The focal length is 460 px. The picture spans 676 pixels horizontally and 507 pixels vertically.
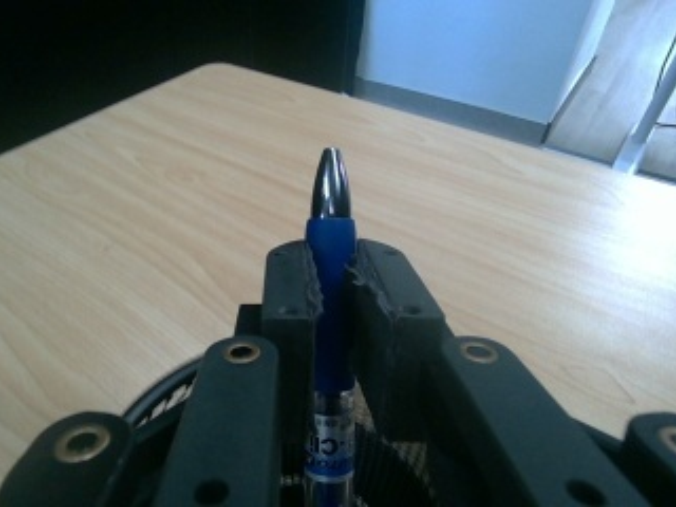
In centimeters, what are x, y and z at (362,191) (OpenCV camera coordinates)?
(1.7, -4.7, 35.1)

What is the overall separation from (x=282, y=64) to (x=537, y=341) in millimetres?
1394

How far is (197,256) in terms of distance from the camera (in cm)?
28.8

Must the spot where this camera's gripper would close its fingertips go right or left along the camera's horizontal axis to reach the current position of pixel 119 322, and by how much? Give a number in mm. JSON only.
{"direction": "left", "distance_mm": 120}

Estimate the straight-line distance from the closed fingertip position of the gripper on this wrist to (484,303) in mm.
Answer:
182

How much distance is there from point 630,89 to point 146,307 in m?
2.35

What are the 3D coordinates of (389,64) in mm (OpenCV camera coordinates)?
(200, -745, 1831)

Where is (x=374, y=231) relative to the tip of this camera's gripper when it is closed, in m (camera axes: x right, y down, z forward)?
(0.027, -0.021, 0.203)

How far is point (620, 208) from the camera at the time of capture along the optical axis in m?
0.35

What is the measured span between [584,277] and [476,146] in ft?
0.53

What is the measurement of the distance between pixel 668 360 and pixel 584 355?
0.04 metres

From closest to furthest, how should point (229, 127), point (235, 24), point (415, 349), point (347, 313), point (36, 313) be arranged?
point (415, 349), point (347, 313), point (36, 313), point (229, 127), point (235, 24)

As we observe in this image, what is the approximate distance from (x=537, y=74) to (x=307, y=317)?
5.957ft

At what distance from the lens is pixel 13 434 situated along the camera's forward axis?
19.7 centimetres

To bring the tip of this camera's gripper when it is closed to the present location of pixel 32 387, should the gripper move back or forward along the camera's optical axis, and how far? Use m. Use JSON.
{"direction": "forward", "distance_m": 0.101}

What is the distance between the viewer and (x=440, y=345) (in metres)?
0.07

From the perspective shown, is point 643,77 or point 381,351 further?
point 643,77

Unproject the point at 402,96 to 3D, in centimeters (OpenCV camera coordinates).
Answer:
(25.1, -62.4, 185.1)

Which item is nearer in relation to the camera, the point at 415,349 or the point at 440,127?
the point at 415,349

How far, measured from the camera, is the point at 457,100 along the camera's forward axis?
1795 millimetres

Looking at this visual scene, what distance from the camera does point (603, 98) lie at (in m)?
1.99

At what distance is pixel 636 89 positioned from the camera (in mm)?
2053

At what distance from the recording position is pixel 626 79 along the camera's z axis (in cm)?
214.1

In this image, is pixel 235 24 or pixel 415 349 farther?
pixel 235 24

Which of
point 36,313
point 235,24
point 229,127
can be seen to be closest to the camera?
point 36,313

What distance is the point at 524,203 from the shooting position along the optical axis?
13.64 inches

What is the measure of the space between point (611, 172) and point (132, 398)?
0.38 meters
